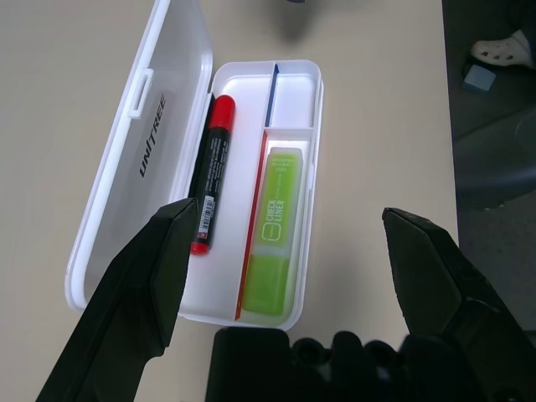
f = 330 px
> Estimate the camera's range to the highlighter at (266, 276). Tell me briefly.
20.1 cm.
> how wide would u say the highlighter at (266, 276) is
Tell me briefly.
Looks like 2.5 cm.
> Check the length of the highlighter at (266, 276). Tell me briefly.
Around 11.1 cm, longest side.
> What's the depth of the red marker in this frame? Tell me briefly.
About 24.6 cm.
